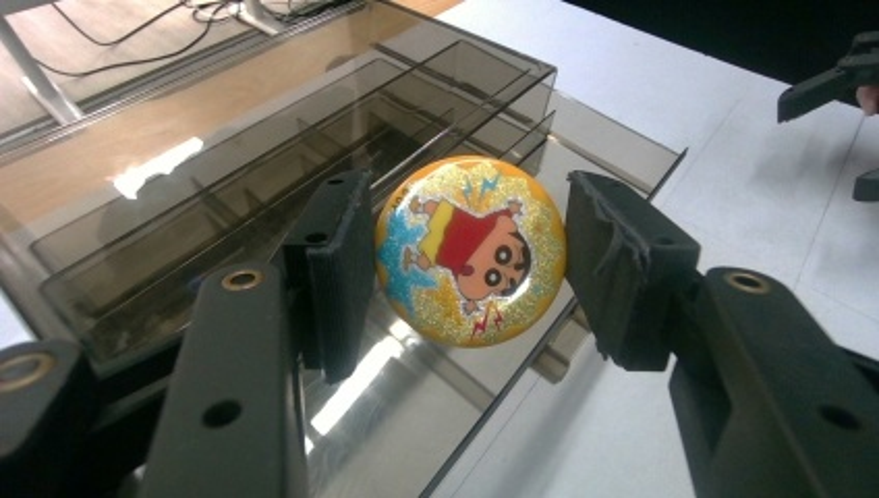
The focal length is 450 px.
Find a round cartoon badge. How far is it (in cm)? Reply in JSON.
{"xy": [471, 245], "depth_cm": 9.5}
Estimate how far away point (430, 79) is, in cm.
28.6
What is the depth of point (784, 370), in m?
0.058
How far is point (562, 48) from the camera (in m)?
0.454
